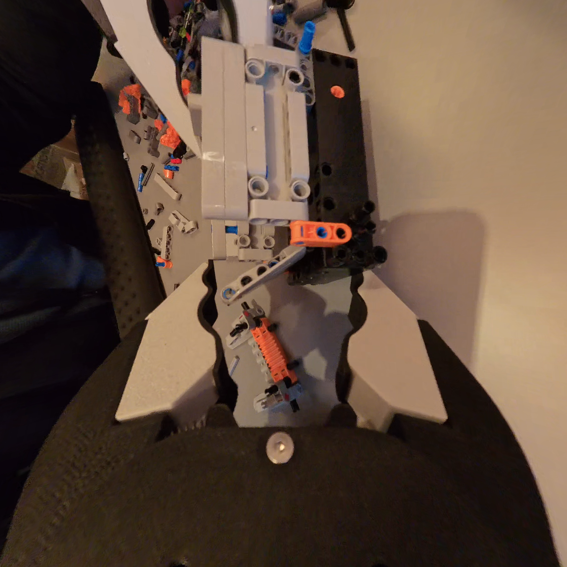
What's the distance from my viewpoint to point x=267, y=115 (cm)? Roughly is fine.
9 cm

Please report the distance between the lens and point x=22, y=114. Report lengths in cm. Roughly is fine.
30 cm

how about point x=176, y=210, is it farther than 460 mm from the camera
no

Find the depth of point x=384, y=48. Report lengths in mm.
144 mm

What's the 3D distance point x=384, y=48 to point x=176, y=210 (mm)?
229 mm

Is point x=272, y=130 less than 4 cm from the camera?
no

